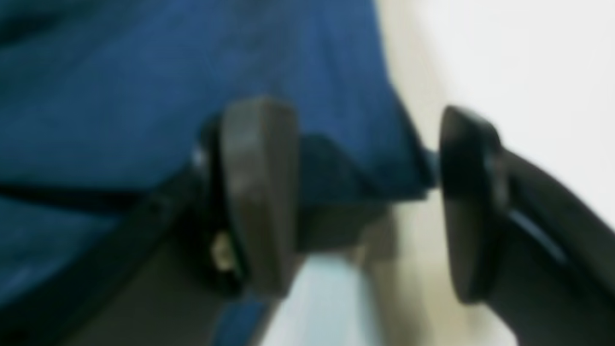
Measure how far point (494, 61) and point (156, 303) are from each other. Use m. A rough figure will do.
0.11 meters
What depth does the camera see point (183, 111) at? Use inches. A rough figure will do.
6 inches
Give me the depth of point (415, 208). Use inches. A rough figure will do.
5 inches
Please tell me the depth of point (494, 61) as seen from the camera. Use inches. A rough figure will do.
5 inches
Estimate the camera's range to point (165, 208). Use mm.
86 millimeters
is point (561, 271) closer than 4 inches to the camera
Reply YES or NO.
YES
